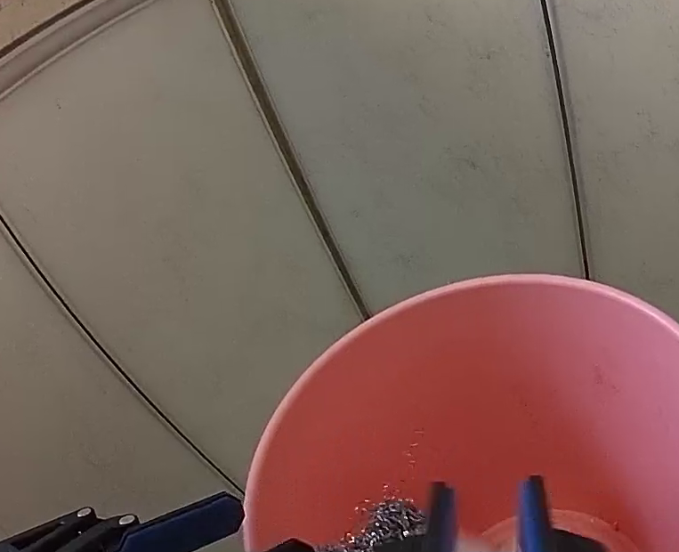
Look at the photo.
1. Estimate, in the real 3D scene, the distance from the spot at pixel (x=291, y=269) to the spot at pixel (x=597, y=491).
~53.5 centimetres.
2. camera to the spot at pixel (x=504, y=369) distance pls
~31.4 centimetres.
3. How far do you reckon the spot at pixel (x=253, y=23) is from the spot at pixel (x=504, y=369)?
~53.8 centimetres.
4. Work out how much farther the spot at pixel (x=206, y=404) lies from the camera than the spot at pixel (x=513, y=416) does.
~32.2 centimetres.
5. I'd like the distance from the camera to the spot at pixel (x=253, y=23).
~63.5 centimetres.
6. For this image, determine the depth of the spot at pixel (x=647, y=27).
~41.7 centimetres.
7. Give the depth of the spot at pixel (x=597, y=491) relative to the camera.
~33.5 centimetres.
